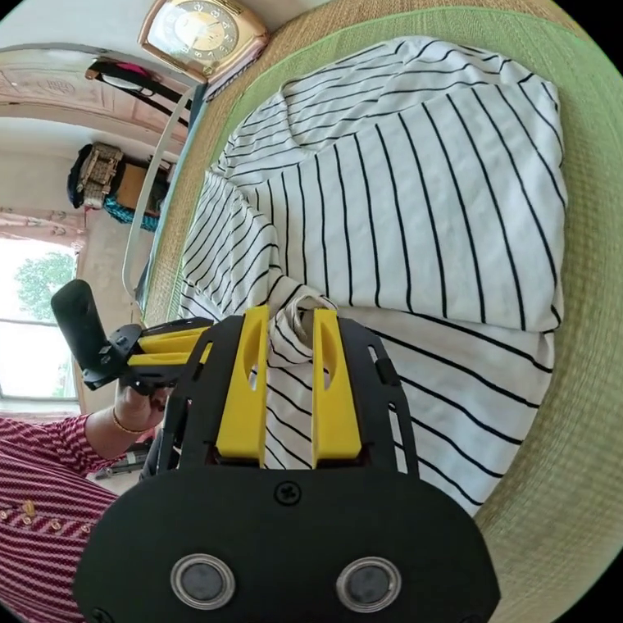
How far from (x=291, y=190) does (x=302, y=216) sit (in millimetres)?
39

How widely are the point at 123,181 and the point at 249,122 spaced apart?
1.752 m

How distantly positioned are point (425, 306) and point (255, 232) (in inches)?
7.35

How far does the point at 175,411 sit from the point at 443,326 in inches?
5.80

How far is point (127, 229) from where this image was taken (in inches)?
70.05

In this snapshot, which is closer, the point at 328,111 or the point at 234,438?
the point at 234,438

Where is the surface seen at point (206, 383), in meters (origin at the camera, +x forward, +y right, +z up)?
(0.073, -0.037, -0.026)

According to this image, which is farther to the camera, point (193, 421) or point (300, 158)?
point (300, 158)

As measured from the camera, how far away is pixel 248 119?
0.304 m

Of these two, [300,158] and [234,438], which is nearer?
[234,438]

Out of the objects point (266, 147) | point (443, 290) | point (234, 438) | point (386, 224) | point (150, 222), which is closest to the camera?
point (234, 438)

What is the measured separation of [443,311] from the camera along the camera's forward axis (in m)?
0.132

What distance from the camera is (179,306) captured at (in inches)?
14.99

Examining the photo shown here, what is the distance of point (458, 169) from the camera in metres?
0.127

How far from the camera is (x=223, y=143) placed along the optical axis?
14.97 inches

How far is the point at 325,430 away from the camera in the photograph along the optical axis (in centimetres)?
6.5

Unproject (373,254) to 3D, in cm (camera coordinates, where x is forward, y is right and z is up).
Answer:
(16.9, 4.7, 4.3)

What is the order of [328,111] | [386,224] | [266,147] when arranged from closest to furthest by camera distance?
[386,224] → [328,111] → [266,147]

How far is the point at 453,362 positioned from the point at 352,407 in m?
0.089

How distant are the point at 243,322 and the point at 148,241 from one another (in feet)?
8.433

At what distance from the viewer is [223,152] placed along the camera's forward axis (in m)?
0.355

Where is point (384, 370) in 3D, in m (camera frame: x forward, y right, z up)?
(0.087, 0.029, -0.023)

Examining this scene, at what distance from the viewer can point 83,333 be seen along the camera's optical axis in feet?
0.446
